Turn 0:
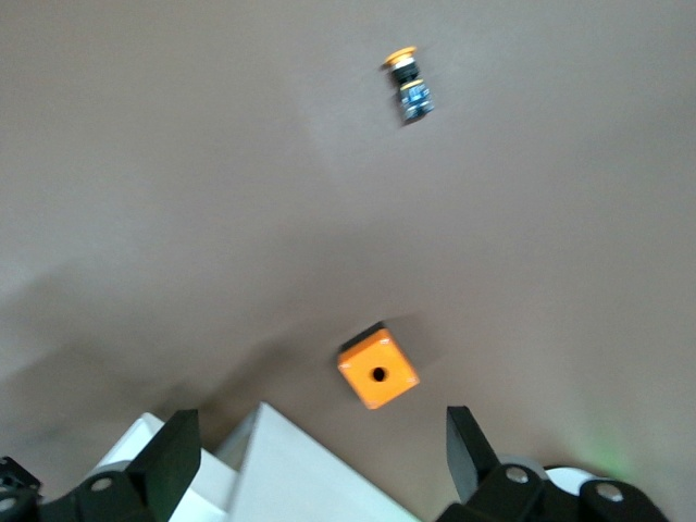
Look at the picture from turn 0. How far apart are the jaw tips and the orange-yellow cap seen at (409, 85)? The gap is 426 millimetres.
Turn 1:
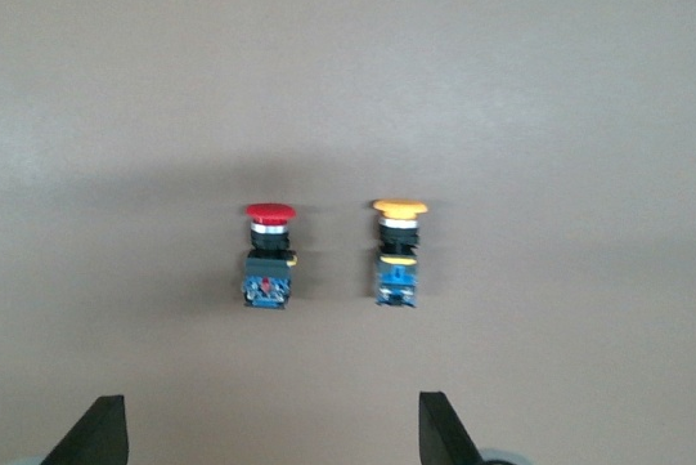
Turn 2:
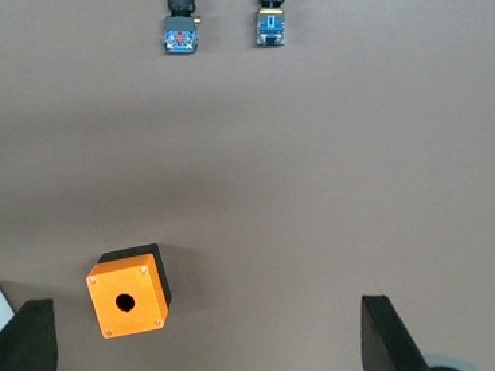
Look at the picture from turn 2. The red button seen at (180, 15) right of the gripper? no
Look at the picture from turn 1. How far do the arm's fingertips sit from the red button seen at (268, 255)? That's about 219 millimetres.
